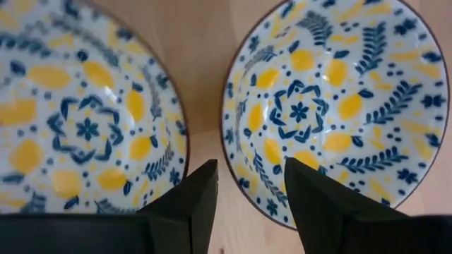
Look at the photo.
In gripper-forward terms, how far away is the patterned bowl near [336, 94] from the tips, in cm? 5.6 cm
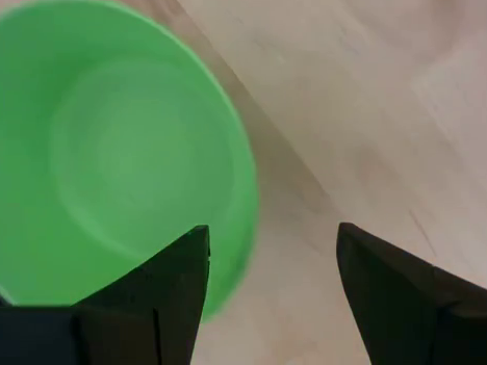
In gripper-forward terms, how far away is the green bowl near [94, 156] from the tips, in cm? 4.9 cm
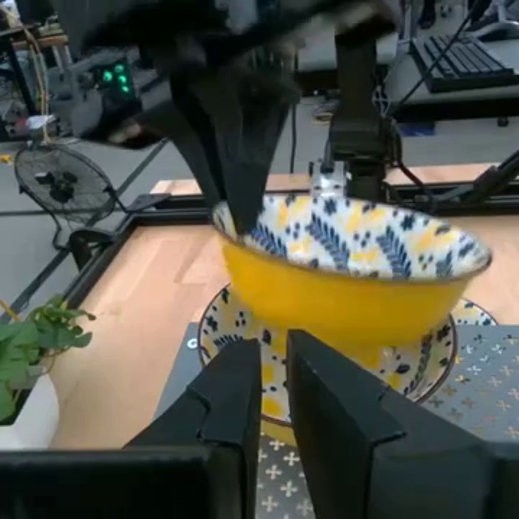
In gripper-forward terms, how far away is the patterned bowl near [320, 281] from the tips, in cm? 8.2 cm
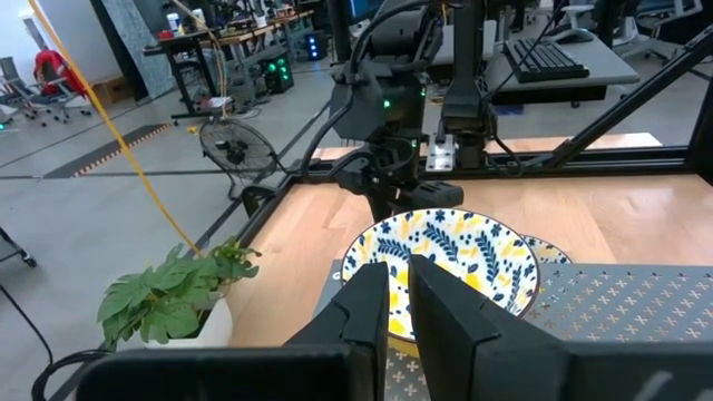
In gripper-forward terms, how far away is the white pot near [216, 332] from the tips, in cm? 22.7 cm
